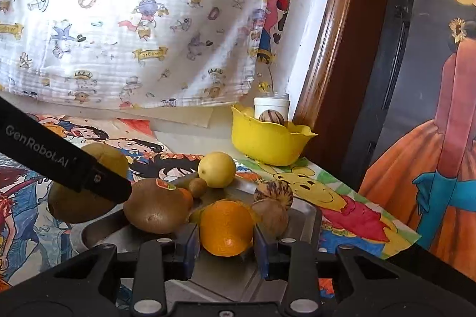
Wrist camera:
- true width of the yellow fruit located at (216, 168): 5.6 centimeters
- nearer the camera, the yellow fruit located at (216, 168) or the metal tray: The metal tray
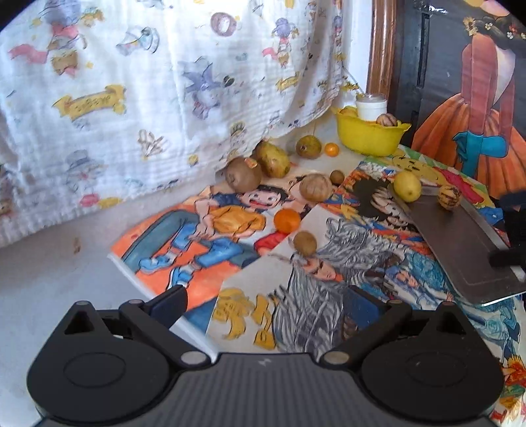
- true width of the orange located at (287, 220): 3.4 centimeters
